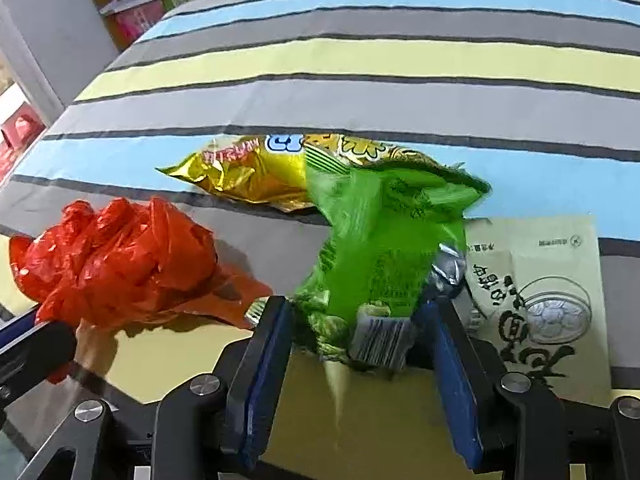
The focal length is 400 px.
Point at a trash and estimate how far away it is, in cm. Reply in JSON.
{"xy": [125, 263], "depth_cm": 12.0}
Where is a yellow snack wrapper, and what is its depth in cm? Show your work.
Location: (248, 169)
Edge pixels: (297, 134), (299, 209)
Span in the image = √((299 − 297)² + (209 − 134)²) = 75 px
Physical span ≈ 3.2 cm
Distance from the camera = focal length × physical span / span in the image = 400 × 3.2 / 75 = 17.1 cm
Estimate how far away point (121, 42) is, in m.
1.179
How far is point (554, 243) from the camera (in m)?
0.132
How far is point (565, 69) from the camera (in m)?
0.202
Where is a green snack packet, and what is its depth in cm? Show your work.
Location: (391, 210)
Edge pixels: (376, 364), (398, 158)
Span in the image = √((398 − 376)² + (364 − 158)²) = 207 px
Physical span ≈ 6.5 cm
Distance from the camera = focal length × physical span / span in the image = 400 × 6.5 / 207 = 12.6 cm
